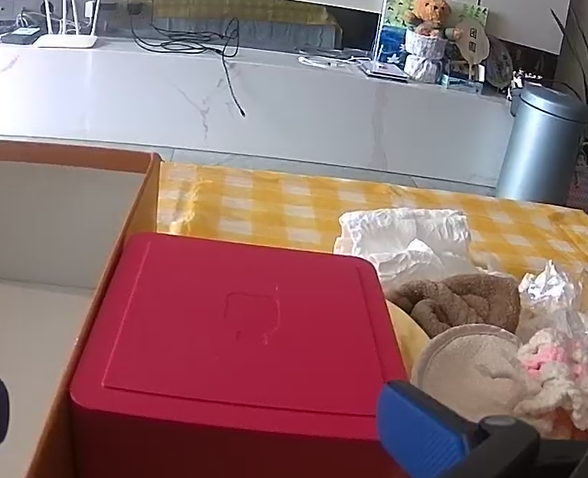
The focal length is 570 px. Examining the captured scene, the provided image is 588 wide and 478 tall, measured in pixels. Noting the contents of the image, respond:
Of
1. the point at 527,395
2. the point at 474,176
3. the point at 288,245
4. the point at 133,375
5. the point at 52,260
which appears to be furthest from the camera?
the point at 474,176

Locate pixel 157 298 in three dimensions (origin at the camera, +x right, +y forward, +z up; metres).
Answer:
(-0.053, 0.221, -0.023)

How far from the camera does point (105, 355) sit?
18.7 centimetres

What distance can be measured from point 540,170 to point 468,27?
1.819 feet

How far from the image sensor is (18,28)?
5.626 ft

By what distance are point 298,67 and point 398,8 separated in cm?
44.4

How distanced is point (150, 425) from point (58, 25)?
1.889m

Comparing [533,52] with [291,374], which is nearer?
[291,374]

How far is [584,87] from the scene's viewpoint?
2.029 meters

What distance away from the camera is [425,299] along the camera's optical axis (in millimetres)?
367

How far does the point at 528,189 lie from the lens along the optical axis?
67.75 inches

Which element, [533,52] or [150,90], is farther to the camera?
[533,52]

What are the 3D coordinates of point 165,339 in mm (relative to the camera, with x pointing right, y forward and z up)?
(-45, 201, -36)

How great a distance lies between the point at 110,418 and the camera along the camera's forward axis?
0.168 m

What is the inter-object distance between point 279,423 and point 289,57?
175.8cm

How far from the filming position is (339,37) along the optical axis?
191.0 cm

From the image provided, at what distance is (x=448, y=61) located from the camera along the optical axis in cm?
185.3

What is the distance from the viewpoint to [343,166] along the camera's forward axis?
6.052 ft

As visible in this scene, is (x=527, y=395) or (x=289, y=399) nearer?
(x=289, y=399)

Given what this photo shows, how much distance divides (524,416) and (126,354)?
19.9cm

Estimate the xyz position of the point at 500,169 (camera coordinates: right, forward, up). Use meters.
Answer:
(0.692, 1.823, 0.228)

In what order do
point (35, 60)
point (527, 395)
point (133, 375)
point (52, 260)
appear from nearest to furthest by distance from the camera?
point (133, 375) < point (527, 395) < point (52, 260) < point (35, 60)

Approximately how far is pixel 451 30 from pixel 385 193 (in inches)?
54.61
